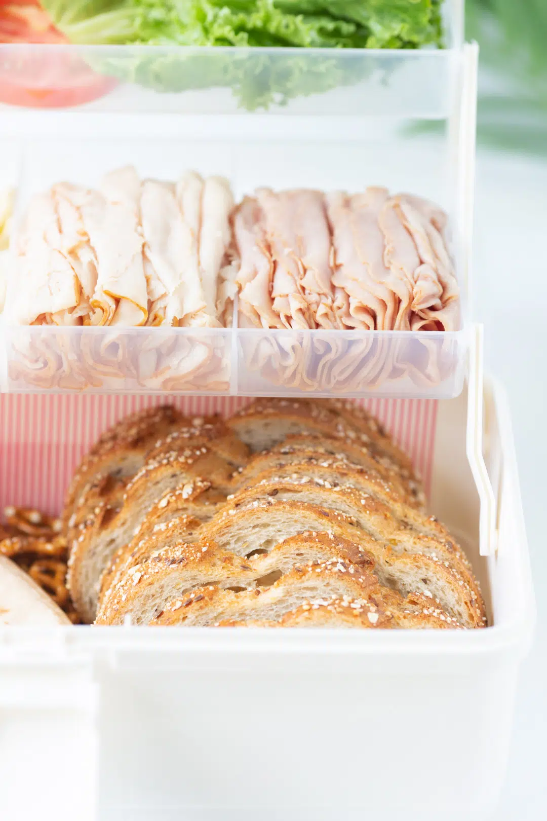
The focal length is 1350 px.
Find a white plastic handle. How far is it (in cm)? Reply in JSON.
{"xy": [468, 161], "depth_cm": 48.9}
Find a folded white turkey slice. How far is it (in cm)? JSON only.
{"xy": [120, 253], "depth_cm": 46.1}
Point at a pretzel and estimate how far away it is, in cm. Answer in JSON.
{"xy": [51, 579], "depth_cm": 52.8}
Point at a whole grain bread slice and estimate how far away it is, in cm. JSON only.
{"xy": [254, 577], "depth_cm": 44.8}
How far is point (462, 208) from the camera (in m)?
0.489
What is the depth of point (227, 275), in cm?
47.4
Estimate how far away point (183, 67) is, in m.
0.481
